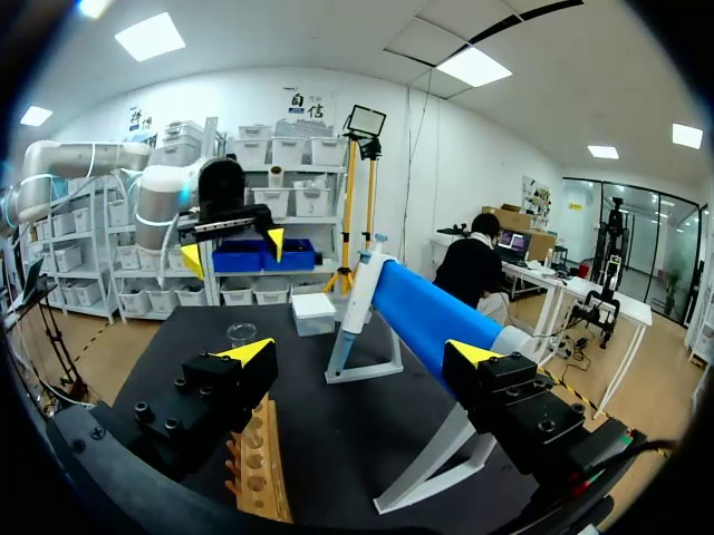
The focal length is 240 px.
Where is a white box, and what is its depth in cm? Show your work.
Position in the image: (314, 311)
Edges: (294, 316), (335, 312)
Size in pixels = √((335 − 294)² + (316 − 312)²) = 41 px
Real size ≈ 10.6 cm
Depth = focal length × real size / size in pixels = 240 × 10.6 / 41 = 62.0 cm
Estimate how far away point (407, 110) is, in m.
2.36
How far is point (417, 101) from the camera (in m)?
2.37
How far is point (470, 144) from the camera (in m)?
2.75
